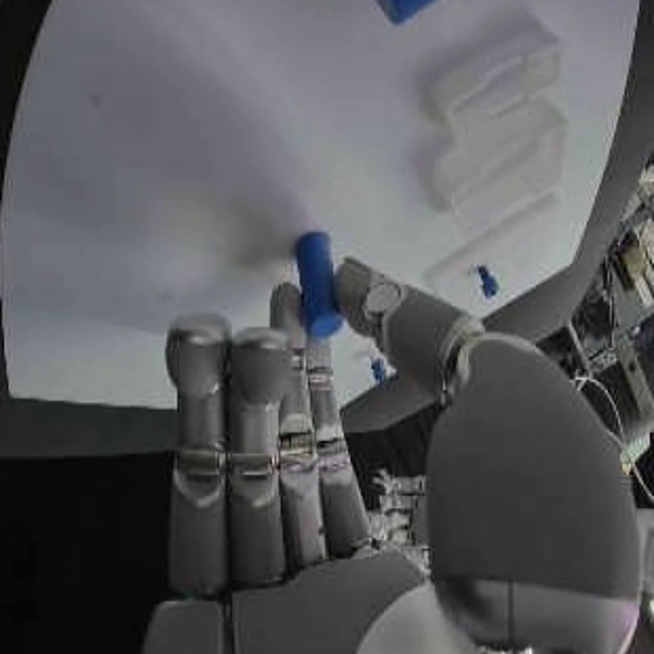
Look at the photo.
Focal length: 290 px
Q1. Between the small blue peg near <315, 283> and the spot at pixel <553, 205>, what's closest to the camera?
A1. the small blue peg near <315, 283>

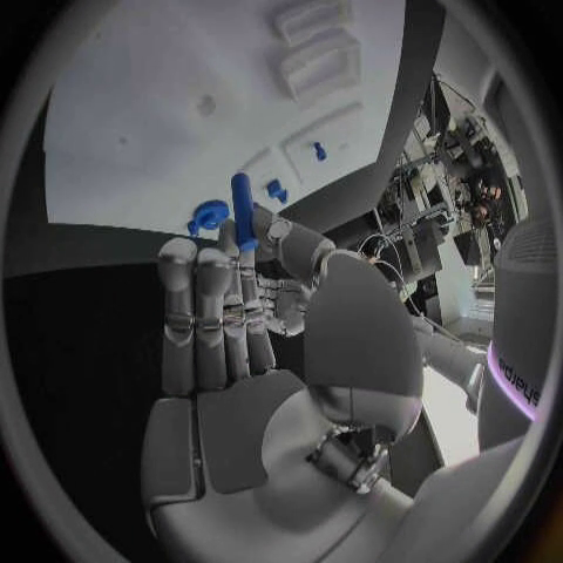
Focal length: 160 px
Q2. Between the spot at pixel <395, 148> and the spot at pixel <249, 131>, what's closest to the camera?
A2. the spot at pixel <249, 131>

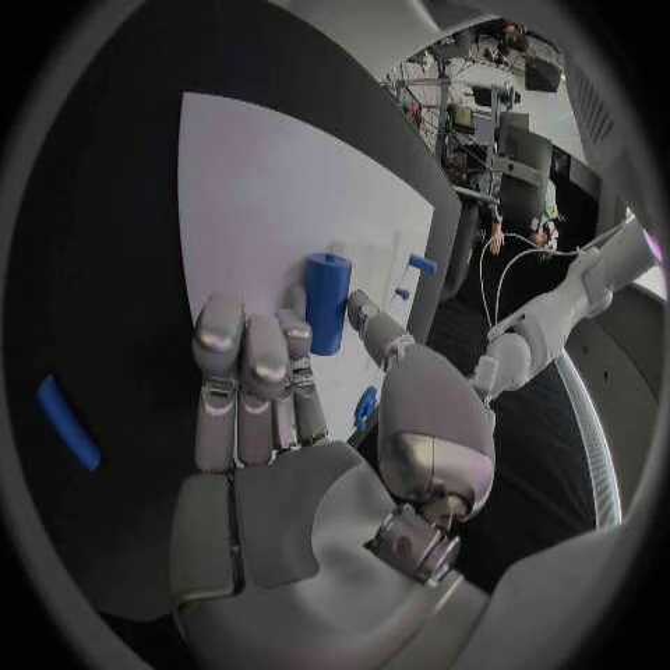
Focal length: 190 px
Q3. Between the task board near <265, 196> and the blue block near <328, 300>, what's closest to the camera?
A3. the task board

